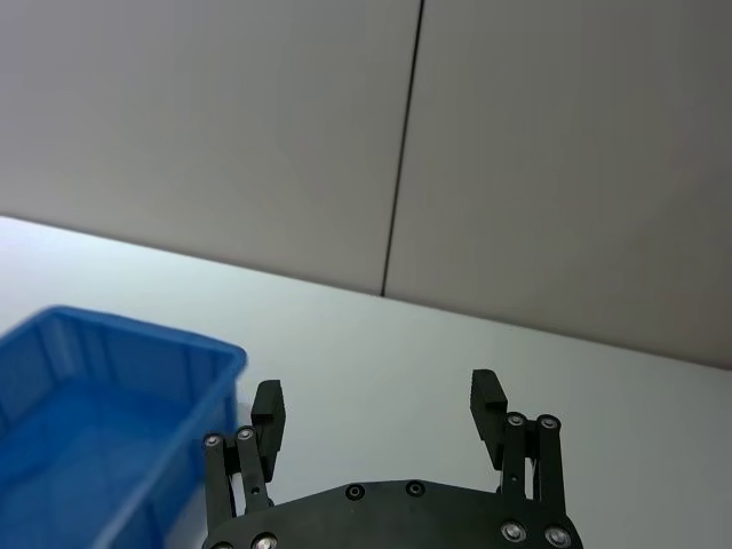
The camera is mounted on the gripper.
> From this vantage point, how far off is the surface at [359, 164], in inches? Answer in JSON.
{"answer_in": 19.1}
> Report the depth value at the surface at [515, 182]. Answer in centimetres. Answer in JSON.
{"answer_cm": 46.5}
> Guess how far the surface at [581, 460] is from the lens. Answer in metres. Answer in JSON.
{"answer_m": 0.377}
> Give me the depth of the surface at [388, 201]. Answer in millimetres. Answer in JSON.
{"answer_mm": 498}
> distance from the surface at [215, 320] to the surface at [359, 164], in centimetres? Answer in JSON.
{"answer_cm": 22.5}
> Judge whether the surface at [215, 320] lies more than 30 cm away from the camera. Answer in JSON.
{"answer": true}
